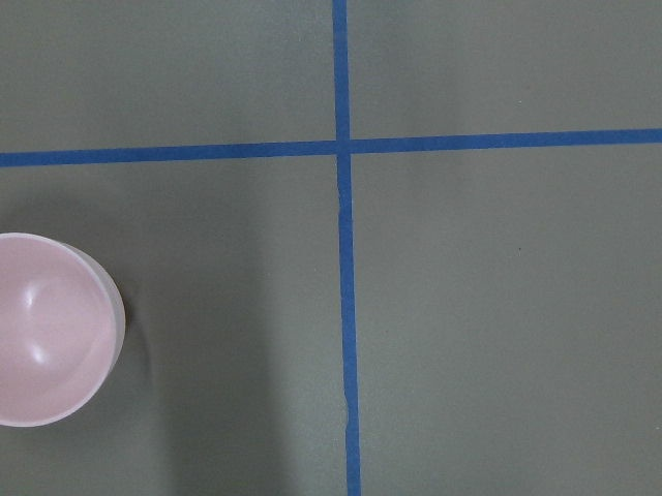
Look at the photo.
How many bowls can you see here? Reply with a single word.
One
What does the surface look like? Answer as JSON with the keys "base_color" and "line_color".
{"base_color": "grey", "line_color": "blue"}
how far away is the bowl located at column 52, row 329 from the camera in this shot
Somewhere near 34.9 cm.
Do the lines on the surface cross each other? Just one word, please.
Yes
